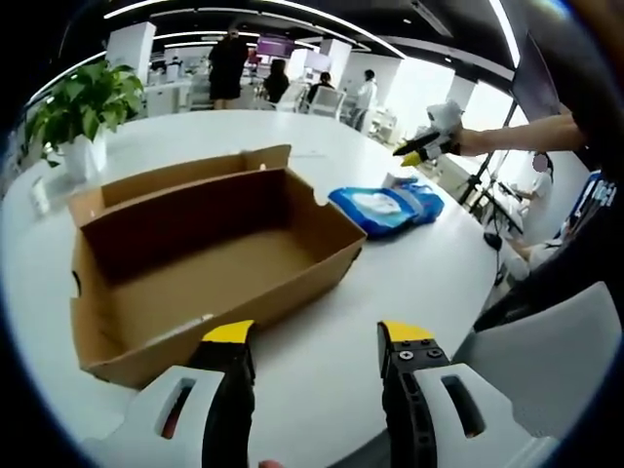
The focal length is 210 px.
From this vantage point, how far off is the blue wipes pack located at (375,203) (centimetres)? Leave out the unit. 37.5
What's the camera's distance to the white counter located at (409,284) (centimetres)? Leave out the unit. 30.3
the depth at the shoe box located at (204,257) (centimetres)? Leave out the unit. 23.6
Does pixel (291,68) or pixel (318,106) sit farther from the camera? pixel (291,68)
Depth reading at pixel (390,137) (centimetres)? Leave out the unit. 406.1
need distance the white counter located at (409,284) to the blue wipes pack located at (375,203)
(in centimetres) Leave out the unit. 16.1
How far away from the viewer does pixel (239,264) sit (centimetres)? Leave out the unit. 24.5
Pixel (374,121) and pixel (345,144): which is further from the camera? pixel (374,121)
